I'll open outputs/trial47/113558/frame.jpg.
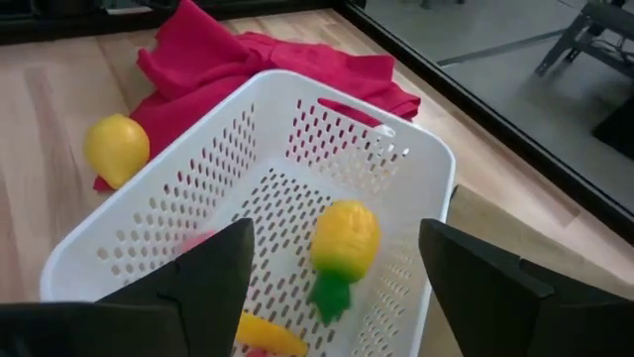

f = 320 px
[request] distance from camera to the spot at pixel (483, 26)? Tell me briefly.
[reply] 286.5 centimetres from the camera.
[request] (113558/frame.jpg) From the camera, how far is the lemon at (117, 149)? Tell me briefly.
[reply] About 23.0 centimetres.
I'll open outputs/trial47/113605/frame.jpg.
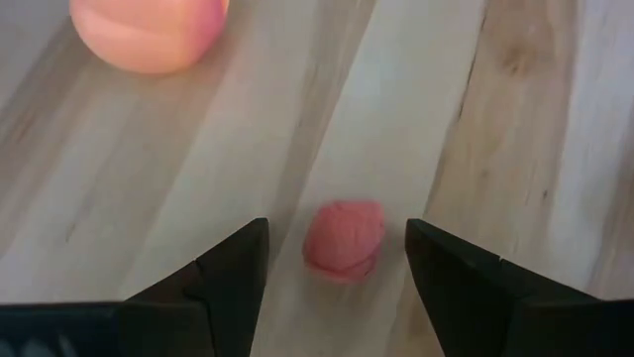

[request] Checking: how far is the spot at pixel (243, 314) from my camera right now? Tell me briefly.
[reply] The depth is 7.8 centimetres.
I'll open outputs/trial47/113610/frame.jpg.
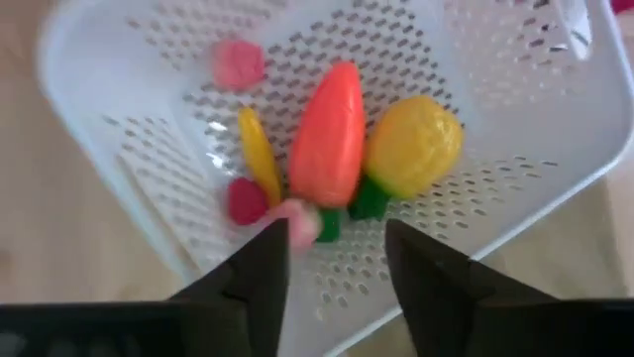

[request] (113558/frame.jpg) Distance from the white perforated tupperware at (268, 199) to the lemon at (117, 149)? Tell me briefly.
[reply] Estimated: 11.6 centimetres.
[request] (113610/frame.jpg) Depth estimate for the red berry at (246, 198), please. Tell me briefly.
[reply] Somewhere near 17.5 centimetres.
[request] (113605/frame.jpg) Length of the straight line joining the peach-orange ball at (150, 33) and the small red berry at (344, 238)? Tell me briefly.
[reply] About 9.1 centimetres.
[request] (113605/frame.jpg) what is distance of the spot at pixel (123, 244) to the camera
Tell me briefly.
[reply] About 11.3 centimetres.
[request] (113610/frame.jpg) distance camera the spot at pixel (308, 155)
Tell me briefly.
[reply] The camera is 16.6 centimetres from the spot at pixel (308, 155).
